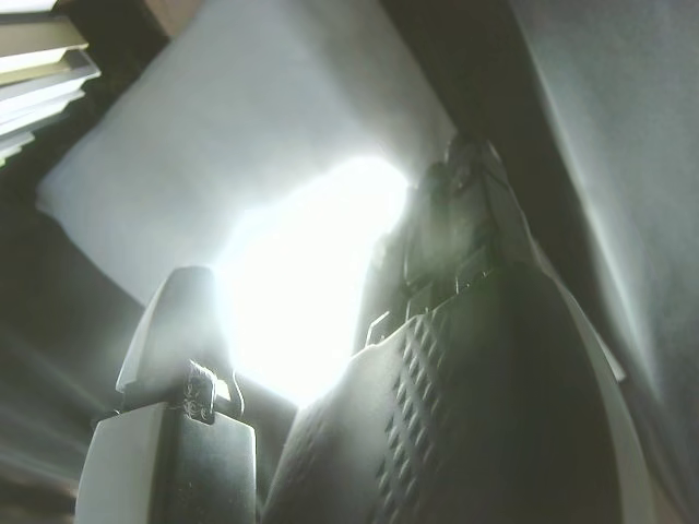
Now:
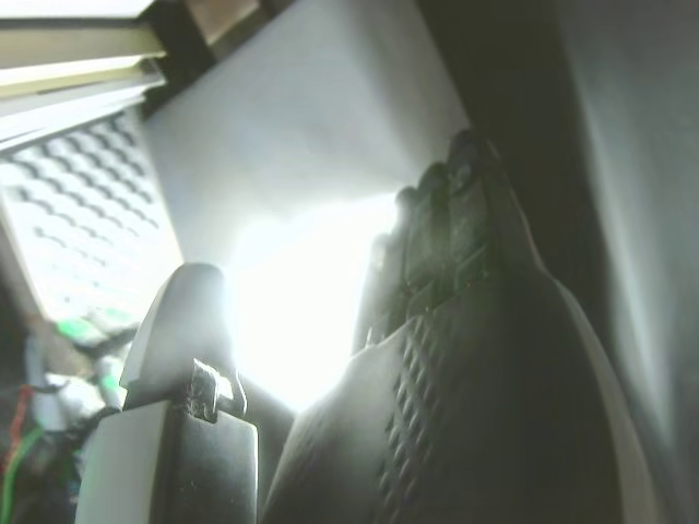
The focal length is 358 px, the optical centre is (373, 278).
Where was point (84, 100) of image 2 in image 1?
[12, 101]
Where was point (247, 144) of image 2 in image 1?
[203, 132]
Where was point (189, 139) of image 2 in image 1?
[146, 134]
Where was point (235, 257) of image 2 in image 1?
[210, 250]
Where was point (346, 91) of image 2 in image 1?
[292, 63]
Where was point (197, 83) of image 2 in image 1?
[144, 75]
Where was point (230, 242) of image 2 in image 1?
[204, 236]
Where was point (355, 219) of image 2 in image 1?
[322, 198]
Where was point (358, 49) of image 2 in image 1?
[297, 17]
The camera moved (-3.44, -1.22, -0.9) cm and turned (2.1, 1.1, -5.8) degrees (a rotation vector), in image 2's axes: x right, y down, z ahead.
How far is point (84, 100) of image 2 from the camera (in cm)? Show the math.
Match in image 1: (12, 101)
Lens distortion: too large to triangulate
Depth by eye ≈ 23.3 cm
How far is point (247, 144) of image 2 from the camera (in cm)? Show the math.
Match in image 1: (203, 132)
Lens distortion: small
Corrected for the turn = (203, 132) rotated by (-2.1, -1.1, 5.8) degrees = (212, 129)
Shift in x = 212 - 247 = -35 px
Pixels from centre = 212 - 373 = -161 px
Depth = (focal length · move right - pixels from centre · move ahead) / shift = (358 · (-3.44) - (-161) · (-0.9)) / (-35) = (-1231.52 - 144.9) / (-35) = -1376.42 / (-35) = 39.3 cm
